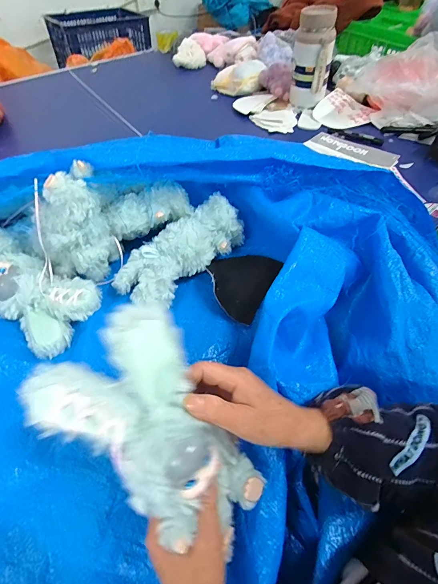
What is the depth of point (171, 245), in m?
0.457
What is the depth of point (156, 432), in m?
0.239
